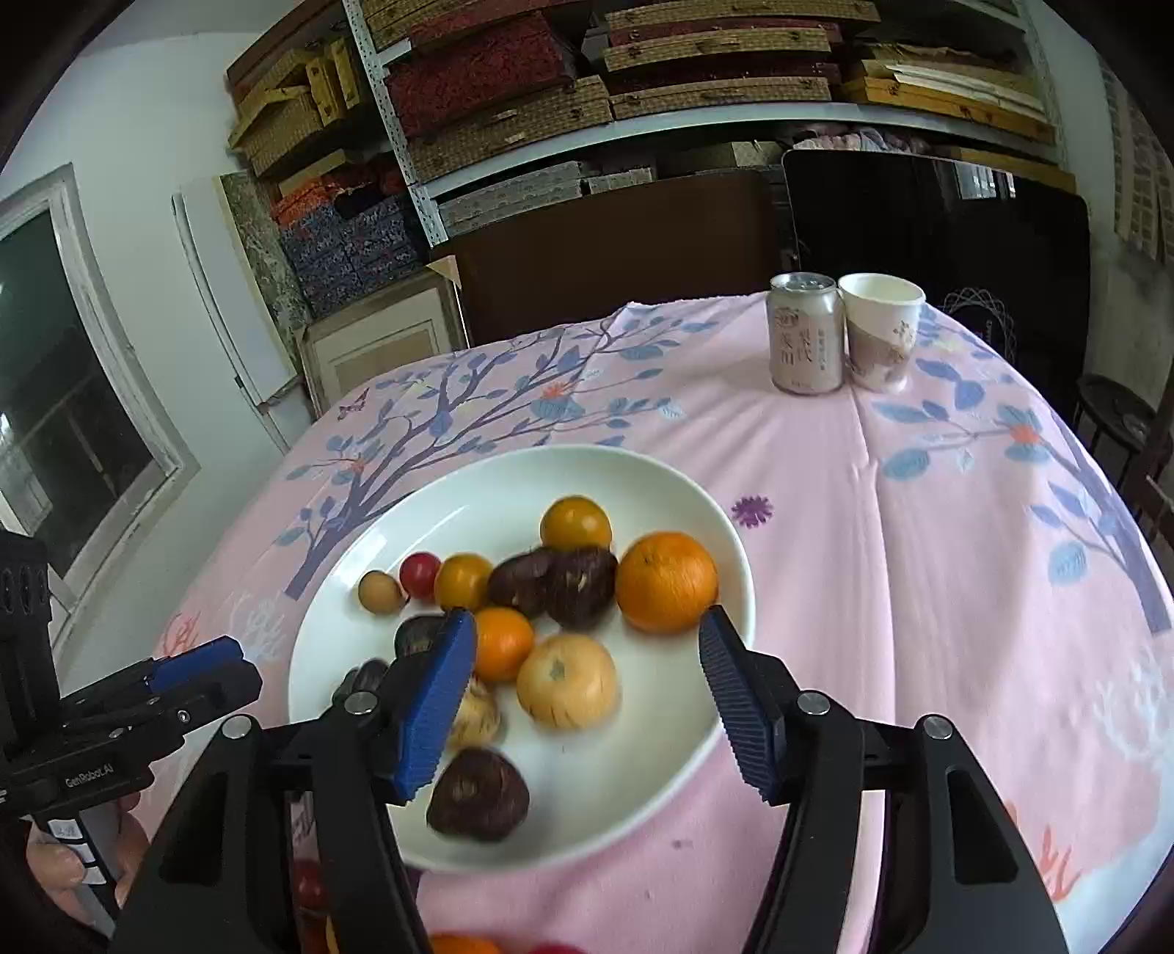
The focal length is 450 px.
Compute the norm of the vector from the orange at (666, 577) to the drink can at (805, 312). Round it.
24 cm

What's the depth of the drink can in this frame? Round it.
29 cm

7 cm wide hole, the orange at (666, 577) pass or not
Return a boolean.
True

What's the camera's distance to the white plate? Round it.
16 cm

